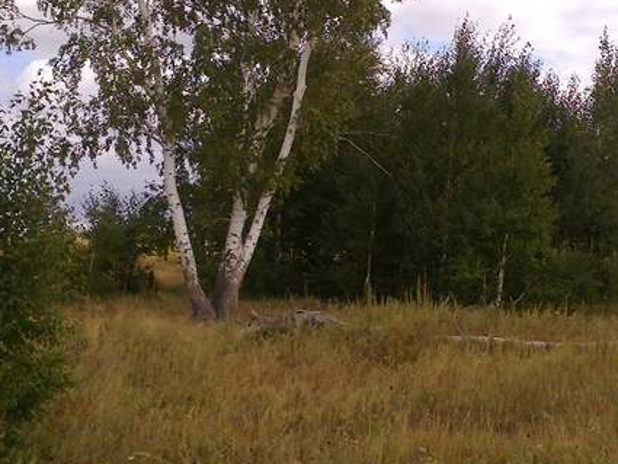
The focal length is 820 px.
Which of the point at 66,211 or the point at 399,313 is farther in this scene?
the point at 399,313

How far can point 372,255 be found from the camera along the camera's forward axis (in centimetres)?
2273

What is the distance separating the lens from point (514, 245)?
66.7ft

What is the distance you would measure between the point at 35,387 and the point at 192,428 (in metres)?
1.56

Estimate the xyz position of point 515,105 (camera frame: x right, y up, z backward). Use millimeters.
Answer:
(5443, 3332, -21308)

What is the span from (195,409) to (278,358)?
135 inches

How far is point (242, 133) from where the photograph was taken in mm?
17934

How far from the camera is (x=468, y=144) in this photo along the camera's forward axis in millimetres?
20522

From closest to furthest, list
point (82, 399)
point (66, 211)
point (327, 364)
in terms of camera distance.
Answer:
point (66, 211) → point (82, 399) → point (327, 364)

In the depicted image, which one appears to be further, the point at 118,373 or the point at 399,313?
the point at 399,313

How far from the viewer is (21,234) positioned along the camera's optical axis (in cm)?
693

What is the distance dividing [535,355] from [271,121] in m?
8.87

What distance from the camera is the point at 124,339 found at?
1266 centimetres

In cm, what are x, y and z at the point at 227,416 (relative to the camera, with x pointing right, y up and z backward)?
(-81, -185, -829)

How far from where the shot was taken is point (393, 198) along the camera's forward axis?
22177mm

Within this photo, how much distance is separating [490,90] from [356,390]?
13.7m

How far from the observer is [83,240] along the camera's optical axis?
24.2 m

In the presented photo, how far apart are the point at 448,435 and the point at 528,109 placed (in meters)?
14.9

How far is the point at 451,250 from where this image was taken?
2079 cm

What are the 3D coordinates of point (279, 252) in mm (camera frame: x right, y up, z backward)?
(-862, -612, -24883)

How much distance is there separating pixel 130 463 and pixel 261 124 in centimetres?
1232

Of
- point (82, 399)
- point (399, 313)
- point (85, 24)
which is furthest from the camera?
point (85, 24)

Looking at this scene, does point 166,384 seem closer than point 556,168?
Yes
